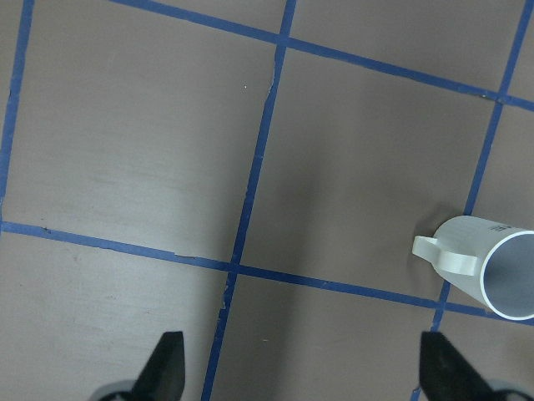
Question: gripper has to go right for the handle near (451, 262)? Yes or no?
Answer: Yes

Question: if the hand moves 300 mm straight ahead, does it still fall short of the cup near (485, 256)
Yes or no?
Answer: No

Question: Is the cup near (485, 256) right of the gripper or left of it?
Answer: Right for the cup near (485, 256).

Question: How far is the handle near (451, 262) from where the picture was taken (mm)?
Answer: Approximately 345 mm.

